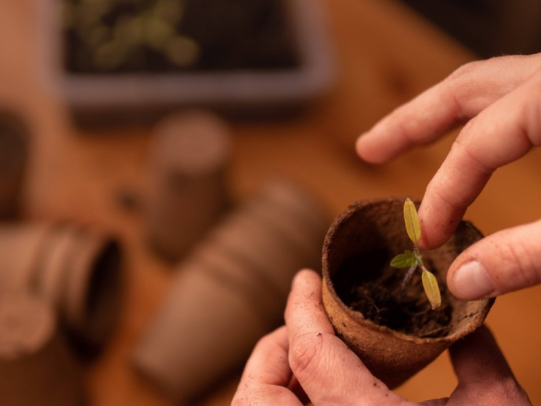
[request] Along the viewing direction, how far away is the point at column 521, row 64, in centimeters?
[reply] 37.7 centimeters.
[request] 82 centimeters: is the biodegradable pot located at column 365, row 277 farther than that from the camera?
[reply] No.
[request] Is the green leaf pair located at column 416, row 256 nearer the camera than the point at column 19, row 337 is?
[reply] Yes.
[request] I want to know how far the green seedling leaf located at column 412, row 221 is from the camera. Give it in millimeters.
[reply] 367 millimeters.
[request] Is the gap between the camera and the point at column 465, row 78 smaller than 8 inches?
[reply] No.
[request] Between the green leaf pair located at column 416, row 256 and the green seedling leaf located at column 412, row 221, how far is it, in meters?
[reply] 0.014 meters.
